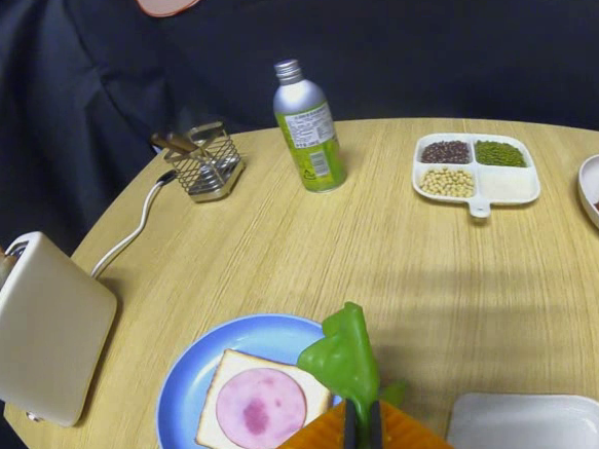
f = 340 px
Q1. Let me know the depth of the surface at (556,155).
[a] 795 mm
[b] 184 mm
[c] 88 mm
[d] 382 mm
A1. [d] 382 mm

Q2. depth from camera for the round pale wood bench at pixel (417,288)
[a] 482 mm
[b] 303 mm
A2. [b] 303 mm

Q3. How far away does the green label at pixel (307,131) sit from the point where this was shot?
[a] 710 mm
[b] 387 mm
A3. [b] 387 mm

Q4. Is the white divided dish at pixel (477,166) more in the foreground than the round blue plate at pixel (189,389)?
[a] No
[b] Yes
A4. [a] No

